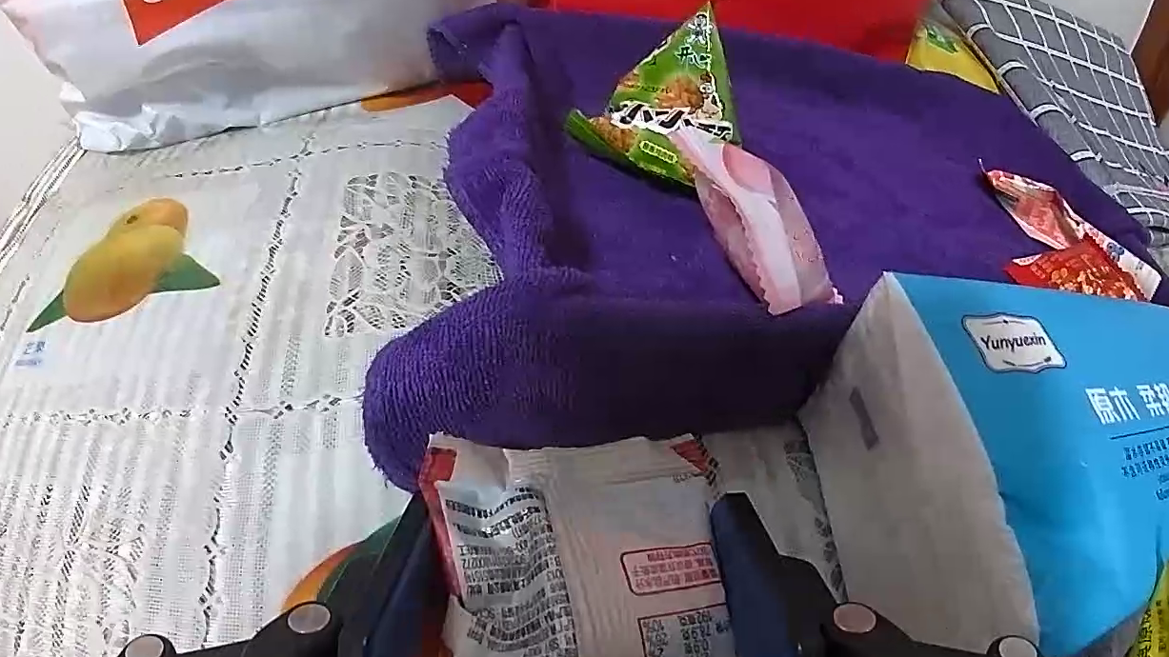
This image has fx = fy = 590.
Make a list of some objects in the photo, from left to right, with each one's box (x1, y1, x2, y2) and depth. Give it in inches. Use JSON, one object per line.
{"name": "purple towel", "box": [364, 5, 1146, 488], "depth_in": 4.8}
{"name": "green triangular snack packet", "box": [565, 2, 740, 187], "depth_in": 7.6}
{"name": "pink snack packet", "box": [670, 127, 841, 315], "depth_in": 5.1}
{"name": "yellow snack packet", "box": [905, 19, 1000, 93], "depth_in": 11.8}

